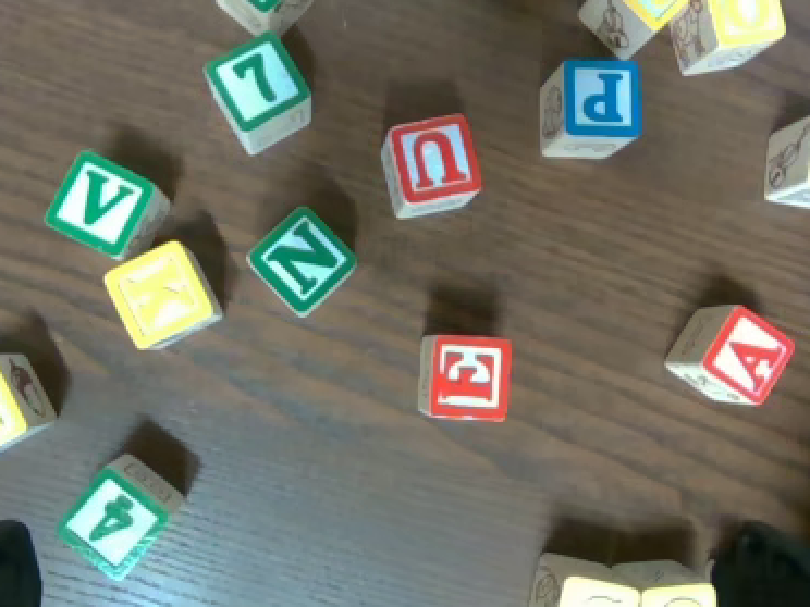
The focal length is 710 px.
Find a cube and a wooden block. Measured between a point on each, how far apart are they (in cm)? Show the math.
Cube: pixel (118, 516), depth ≈ 24.6 cm
Wooden block: pixel (260, 85), depth ≈ 25.8 cm
Difference across the image ≈ 16.1 cm
Depth difference = 25.8 - 24.6 = 1.2 cm
Distance = √(difference across the image² + depth difference²) = √(16.1² + 1.2²) = 16.1 cm
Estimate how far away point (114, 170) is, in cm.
25.3
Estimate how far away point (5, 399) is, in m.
0.245
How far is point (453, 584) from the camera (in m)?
0.285
